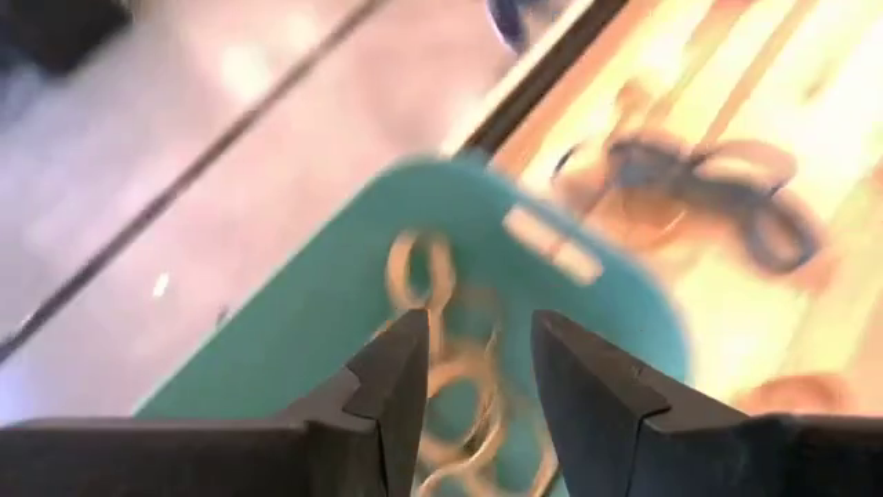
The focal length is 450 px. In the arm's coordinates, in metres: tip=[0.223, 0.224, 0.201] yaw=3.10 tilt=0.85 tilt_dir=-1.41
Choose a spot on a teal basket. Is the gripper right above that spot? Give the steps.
Teal basket: pixel (311, 318)
Going straight down, the gripper lands at: (533, 423)
Offset right in the picture ≈ -0.124 m
Offset up in the picture ≈ 0.056 m
Picture right, in the arm's axes = (cos(yaw), sin(yaw)) = (cos(3.10), sin(3.10)) = (-0.999, 0.042)
Picture up, in the arm's axes = (-sin(yaw), cos(yaw)) = (-0.042, -0.999)
Move = offset right × picture right + offset up × picture up = -0.124 × (-0.999, 0.042) + 0.056 × (-0.042, -0.999) = (0.122, -0.061) m
New position = tip + move = (0.223, 0.224) + (0.122, -0.061) = (0.345, 0.163) m
Distance to move = √(0.122² + (-0.061)²) = 0.136 m
Lined up (within 0.02 m)? 0.136 ≥ 0.02, so no
